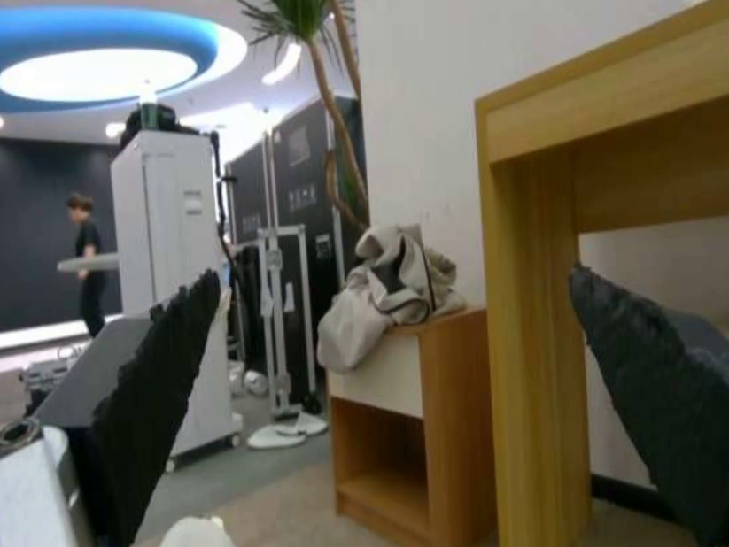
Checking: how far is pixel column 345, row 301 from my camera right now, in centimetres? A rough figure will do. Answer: The camera is 116 cm from pixel column 345, row 301.
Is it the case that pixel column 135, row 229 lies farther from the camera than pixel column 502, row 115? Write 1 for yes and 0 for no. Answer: 1
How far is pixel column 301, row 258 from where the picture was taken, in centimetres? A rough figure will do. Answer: Its depth is about 219 cm.
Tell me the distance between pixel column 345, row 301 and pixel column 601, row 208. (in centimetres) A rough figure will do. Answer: It's about 67 cm.
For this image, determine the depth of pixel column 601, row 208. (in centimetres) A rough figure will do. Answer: It's about 107 cm away.
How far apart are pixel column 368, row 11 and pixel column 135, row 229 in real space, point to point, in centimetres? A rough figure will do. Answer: I get 120 cm.
